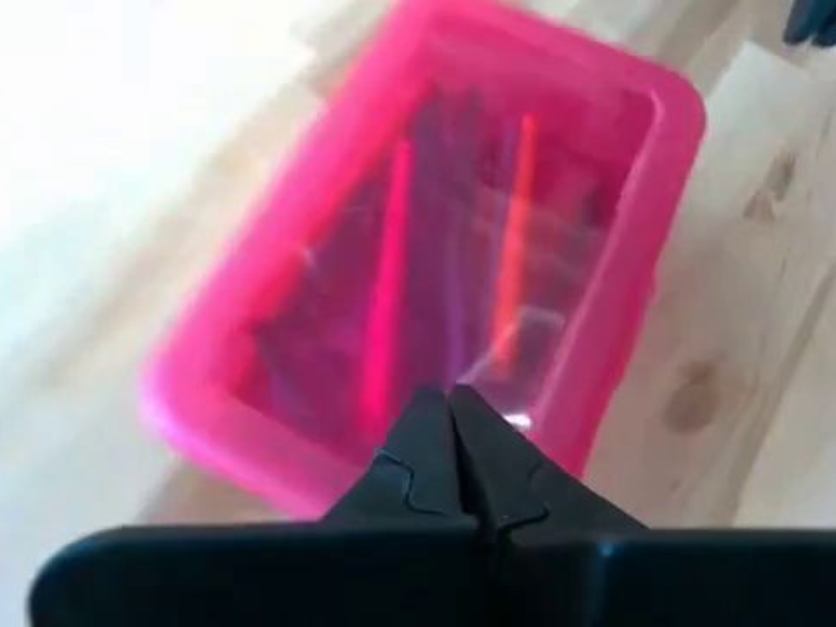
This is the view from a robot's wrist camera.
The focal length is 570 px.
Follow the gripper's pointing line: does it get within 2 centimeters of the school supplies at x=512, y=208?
No.
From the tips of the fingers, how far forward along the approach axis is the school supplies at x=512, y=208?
6.5 inches.
